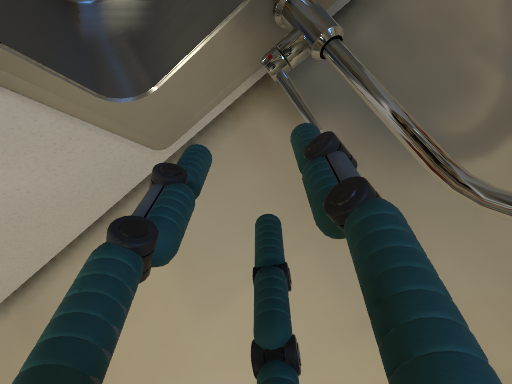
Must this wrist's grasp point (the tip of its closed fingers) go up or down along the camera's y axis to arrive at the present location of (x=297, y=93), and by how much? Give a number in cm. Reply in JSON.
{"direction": "up", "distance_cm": 10.7}

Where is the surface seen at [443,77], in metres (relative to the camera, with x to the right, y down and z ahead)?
(0.224, -0.137, 0.381)

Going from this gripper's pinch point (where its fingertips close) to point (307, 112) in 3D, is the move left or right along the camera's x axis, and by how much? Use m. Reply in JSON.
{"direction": "right", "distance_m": 0.055}

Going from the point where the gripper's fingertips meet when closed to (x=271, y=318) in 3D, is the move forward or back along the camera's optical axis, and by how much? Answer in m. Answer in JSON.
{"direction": "back", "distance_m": 0.040}

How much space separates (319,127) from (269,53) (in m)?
0.107

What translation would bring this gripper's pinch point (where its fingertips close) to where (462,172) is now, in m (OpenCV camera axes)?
(0.176, -0.013, 0.105)

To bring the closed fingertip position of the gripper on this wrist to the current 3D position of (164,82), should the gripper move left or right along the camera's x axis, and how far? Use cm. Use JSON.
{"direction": "left", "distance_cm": 11.0}

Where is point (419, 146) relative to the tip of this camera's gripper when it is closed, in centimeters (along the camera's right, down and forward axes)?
(14.8, -3.8, 12.3)

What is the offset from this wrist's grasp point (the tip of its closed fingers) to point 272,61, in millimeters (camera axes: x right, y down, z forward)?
(18, -145, 196)

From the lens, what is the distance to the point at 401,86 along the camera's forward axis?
15.72 inches

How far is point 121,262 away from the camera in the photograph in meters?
0.087

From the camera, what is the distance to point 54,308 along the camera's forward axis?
581 mm

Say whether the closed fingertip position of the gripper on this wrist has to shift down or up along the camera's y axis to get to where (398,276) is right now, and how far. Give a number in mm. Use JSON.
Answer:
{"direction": "down", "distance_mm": 19}

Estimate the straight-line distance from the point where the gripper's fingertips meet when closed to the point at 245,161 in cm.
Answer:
30.8

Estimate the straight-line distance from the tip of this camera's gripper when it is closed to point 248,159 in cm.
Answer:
30.7

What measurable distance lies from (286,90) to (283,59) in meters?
0.035

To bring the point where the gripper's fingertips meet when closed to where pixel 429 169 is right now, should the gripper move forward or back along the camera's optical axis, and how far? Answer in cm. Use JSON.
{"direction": "forward", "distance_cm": 12.1}

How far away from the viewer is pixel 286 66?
1.202 feet

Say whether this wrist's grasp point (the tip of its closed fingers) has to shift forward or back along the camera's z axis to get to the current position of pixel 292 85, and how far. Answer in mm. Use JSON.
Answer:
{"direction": "forward", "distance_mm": 193}
